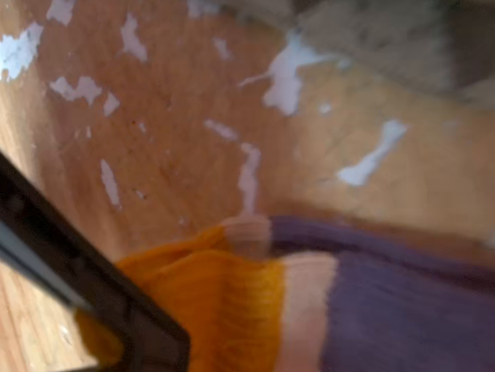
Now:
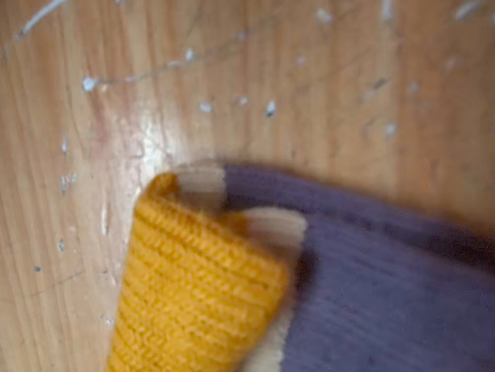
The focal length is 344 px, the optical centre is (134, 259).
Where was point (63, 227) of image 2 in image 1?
out of view
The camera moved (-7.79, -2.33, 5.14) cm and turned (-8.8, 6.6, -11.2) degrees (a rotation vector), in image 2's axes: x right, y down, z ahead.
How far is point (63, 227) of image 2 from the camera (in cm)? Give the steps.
Match in image 1: out of view, so can't triangulate
Depth ≈ 10.1 cm
